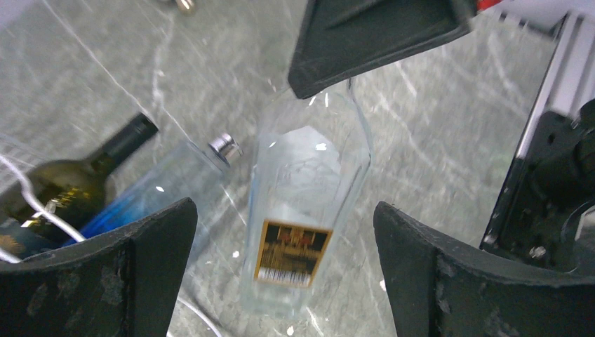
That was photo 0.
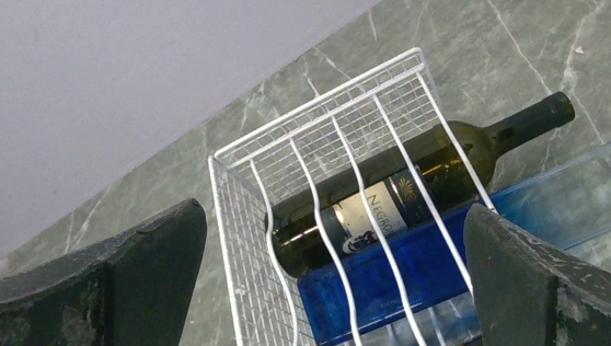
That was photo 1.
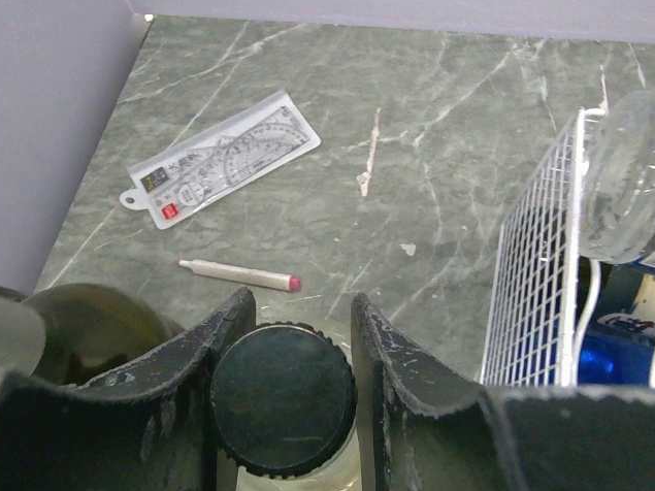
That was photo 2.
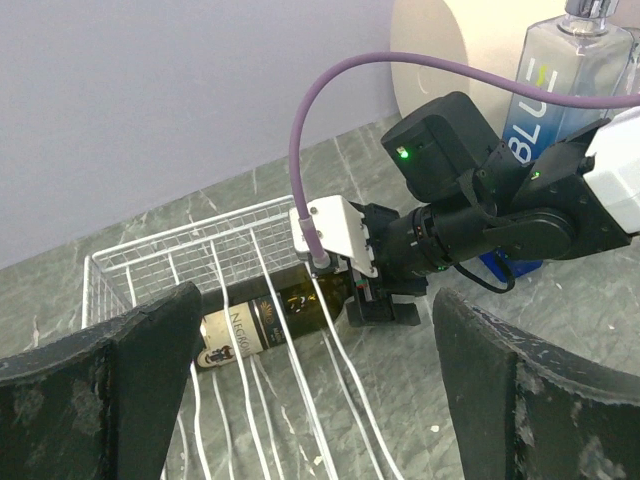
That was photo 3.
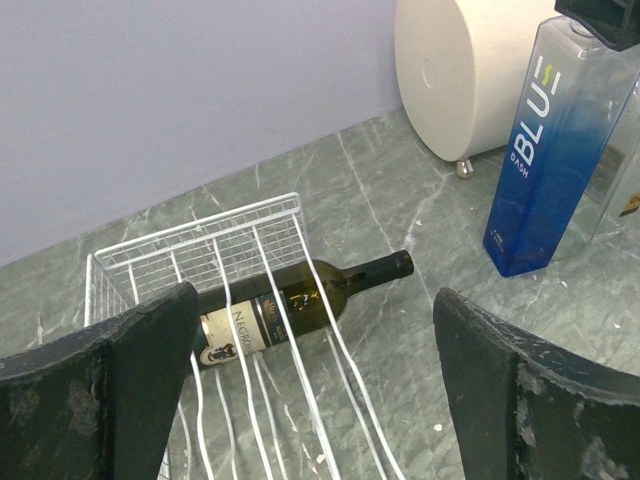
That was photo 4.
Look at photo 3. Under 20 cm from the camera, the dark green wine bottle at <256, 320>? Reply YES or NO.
NO.
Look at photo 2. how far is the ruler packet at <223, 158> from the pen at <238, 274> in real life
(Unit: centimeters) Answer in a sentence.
Taking depth into account, the pen at <238, 274> and the ruler packet at <223, 158> are 12.5 cm apart.
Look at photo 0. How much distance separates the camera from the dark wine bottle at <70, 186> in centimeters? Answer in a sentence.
The dark wine bottle at <70, 186> is at a depth of 28.8 cm.
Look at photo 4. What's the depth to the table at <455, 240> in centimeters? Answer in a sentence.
As far as I can tell, the table at <455, 240> is 54.6 cm from the camera.
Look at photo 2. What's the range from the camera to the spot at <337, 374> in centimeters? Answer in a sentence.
Looking through the camera, the spot at <337, 374> is about 9.2 cm away.
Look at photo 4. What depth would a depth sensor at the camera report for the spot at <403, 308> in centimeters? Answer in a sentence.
The camera is separated from the spot at <403, 308> by 48.8 cm.
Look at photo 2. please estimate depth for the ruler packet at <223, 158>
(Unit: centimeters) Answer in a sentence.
The ruler packet at <223, 158> appears at a camera distance of 43.2 cm.
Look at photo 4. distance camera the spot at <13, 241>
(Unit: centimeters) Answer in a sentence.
Looking through the camera, the spot at <13, 241> is about 61.0 cm away.
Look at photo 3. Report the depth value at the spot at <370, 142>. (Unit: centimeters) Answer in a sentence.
Relative to the camera, the spot at <370, 142> sits at a depth of 72.4 cm.
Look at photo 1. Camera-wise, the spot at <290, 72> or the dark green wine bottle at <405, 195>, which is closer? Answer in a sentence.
Between the spot at <290, 72> and the dark green wine bottle at <405, 195>, the lens is nearest to the dark green wine bottle at <405, 195>.
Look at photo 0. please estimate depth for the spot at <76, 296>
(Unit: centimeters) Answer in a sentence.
The photo places the spot at <76, 296> at a depth of 6.8 cm.
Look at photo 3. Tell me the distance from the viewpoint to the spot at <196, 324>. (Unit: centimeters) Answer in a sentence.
The photo places the spot at <196, 324> at a depth of 14.6 cm.
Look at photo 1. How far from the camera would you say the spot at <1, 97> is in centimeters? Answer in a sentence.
Seen from the camera, the spot at <1, 97> lies at a depth of 58.5 cm.
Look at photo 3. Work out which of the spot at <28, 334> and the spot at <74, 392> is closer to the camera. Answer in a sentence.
Of the spot at <28, 334> and the spot at <74, 392>, nearest the camera position is the spot at <74, 392>.
